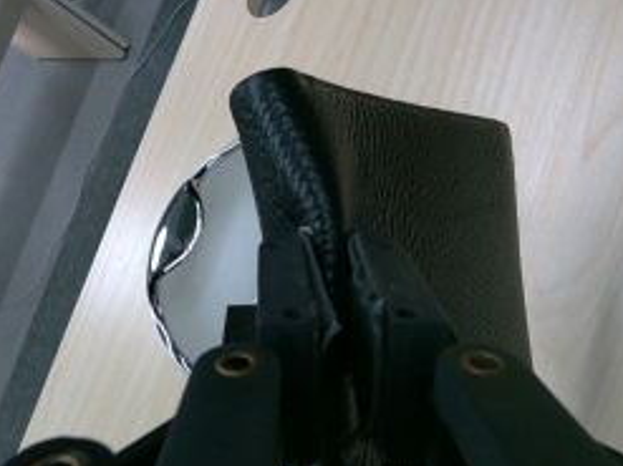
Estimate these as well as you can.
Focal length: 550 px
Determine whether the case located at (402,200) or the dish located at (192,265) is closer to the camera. The case.
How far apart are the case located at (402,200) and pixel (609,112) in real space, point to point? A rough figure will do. 0.19m.
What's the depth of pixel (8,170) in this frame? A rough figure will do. 1.87m.
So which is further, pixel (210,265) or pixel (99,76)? Pixel (99,76).
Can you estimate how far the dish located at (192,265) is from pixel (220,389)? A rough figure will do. 0.18m.
